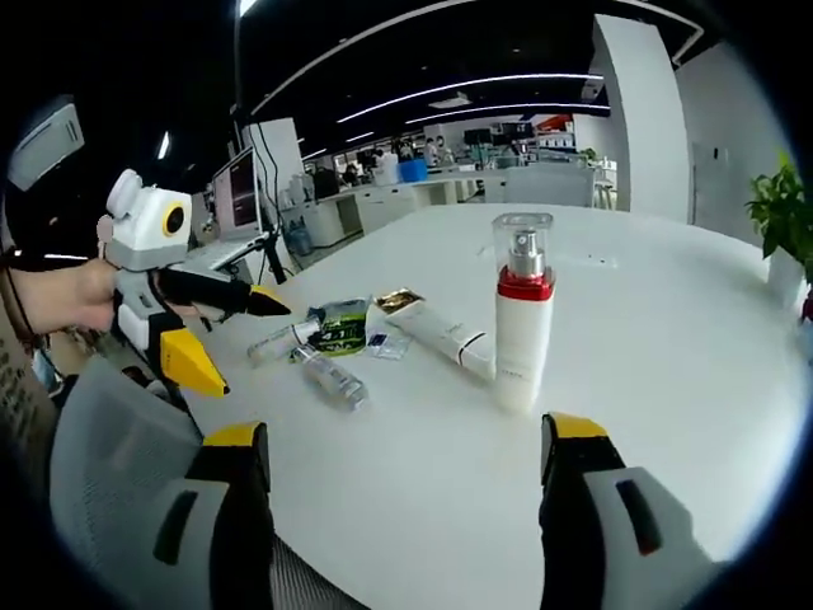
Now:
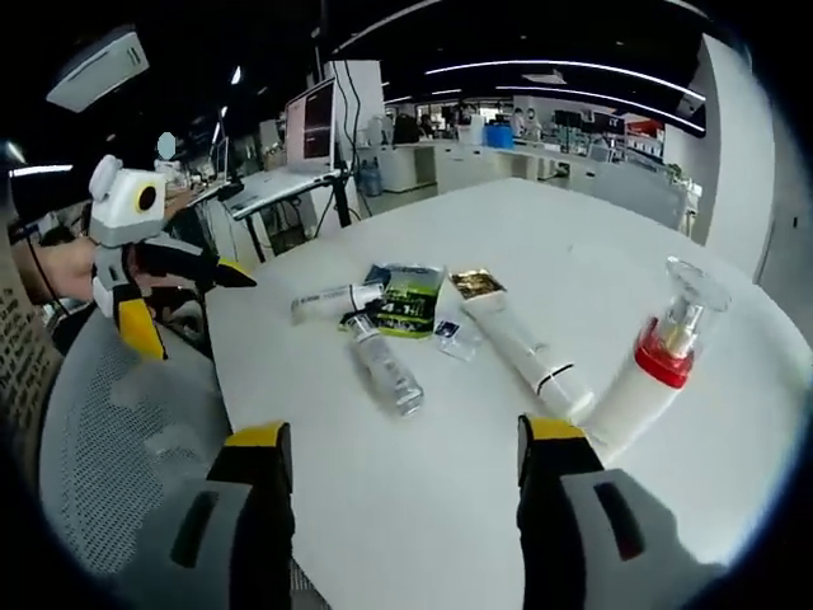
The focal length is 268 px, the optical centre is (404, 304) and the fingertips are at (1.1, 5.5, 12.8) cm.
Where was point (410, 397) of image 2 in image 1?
[353, 390]
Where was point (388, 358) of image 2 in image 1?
[331, 367]
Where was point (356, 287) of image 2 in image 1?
[297, 325]
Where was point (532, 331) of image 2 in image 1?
[448, 320]
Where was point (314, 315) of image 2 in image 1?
[268, 356]
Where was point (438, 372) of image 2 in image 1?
[376, 373]
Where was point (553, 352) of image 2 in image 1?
[465, 329]
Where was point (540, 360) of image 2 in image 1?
[455, 338]
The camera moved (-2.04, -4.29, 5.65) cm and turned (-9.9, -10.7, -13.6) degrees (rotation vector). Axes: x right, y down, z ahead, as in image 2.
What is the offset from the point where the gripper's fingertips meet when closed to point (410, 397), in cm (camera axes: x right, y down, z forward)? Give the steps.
In image 1: (353, 390)
Lens distortion: small
Without the rotation = (353, 390) rotated by (9.9, 10.7, 13.6) degrees = (392, 332)
Parallax in y = 332 - 397 = -65 px
Pixels from centre = 332 - 304 = 28 px
Depth = (focal length · move down - pixels from centre · move ahead) / parallax = (268 · (-4.29) - 28 · 5.65) / (-65) = (-1149.72 - 158.2) / (-65) = -1307.92 / (-65) = 20.1 cm
Right of the camera ≈ 0.5 cm
Down from the camera ≈ 7.3 cm
Offset = (right, down, depth) - fingertips = (0.5, 7.3, 20.1) - (1.1, 5.5, 12.8) = (-0.6, 1.8, 7.3) cm
If I closed now, would that point be between the fingertips? no
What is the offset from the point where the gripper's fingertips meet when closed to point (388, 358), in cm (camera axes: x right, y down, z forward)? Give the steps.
In image 1: (331, 367)
Lens distortion: small
Without the rotation = (331, 367) rotated by (9.9, 10.7, 13.6) degrees = (377, 307)
Parallax in y = 307 - 358 = -51 px
Pixels from centre = 307 - 304 = 3 px
Depth = (focal length · move down - pixels from centre · move ahead) / parallax = (268 · (-4.29) - 3 · 5.65) / (-51) = (-1149.72 - 16.95) / (-51) = -1166.67 / (-51) = 22.9 cm
Right of the camera = (x - centre x) · depth / focal length = (388 - 404) · 22.9 / 268 = -1.4 cm
Down from the camera = (y - centre y) · depth / focal length = (358 - 304) · 22.9 / 268 = 4.6 cm
Offset = (right, down, depth) - fingertips = (-1.4, 4.6, 22.9) - (1.1, 5.5, 12.8) = (-2.5, -0.9, 10.1) cm
If I closed now, would that point be between the fingertips? no
